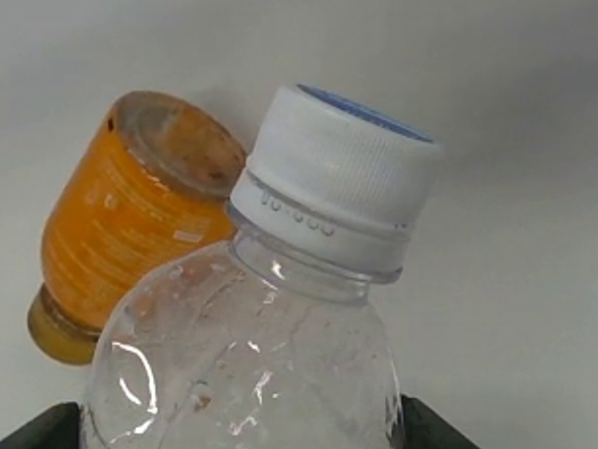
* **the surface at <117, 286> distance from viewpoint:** 11.4 inches
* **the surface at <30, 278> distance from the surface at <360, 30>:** 8.2 inches
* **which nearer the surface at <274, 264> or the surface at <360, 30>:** the surface at <274, 264>
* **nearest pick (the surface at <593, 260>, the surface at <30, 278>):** the surface at <593, 260>
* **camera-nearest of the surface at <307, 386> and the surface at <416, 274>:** the surface at <307, 386>
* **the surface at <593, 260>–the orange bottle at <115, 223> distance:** 6.3 inches
